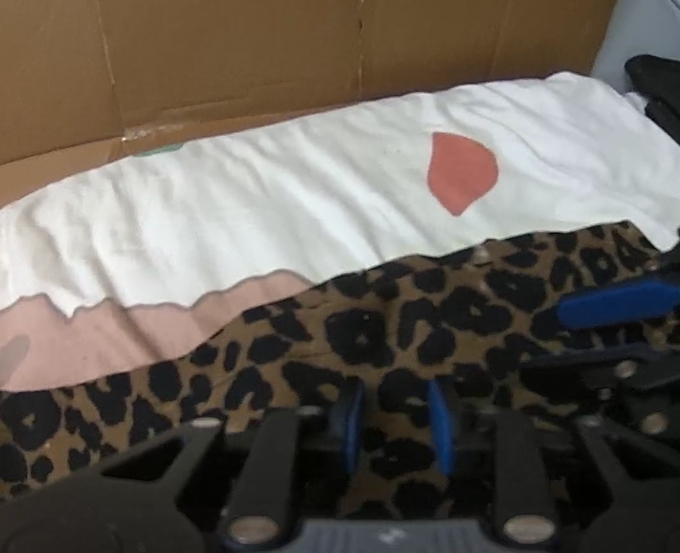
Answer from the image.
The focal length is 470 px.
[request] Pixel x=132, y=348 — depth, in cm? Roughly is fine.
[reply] 23 cm
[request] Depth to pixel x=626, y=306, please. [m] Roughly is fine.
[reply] 0.17 m
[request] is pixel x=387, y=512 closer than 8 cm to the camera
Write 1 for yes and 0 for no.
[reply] 0
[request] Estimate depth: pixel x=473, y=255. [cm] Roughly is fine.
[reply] 21 cm
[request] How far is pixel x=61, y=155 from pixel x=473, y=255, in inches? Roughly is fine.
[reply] 16 in
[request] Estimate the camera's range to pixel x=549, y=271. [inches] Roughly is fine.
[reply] 8 in
